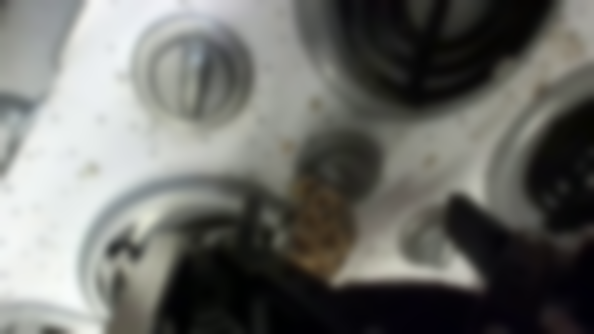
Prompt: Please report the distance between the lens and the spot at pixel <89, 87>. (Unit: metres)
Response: Roughly 0.157 m.

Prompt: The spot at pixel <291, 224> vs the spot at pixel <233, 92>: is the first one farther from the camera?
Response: Yes.

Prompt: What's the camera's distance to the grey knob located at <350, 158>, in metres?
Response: Roughly 0.195 m.

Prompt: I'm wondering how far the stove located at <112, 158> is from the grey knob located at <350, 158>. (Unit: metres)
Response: Roughly 0.127 m.

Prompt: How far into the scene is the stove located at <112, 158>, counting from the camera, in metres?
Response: Roughly 0.175 m.

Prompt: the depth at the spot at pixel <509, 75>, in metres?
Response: Roughly 0.182 m.

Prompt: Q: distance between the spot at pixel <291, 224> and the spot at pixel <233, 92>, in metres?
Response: Roughly 0.081 m.

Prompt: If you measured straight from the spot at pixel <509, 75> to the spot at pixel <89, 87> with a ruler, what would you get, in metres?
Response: Roughly 0.210 m.

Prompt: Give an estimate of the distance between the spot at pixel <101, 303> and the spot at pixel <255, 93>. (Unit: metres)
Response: Roughly 0.158 m.

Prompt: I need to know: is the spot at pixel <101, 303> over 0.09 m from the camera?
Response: Yes.

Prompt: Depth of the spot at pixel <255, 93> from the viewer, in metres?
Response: Roughly 0.171 m.

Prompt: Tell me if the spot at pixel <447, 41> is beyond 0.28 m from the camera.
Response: No.

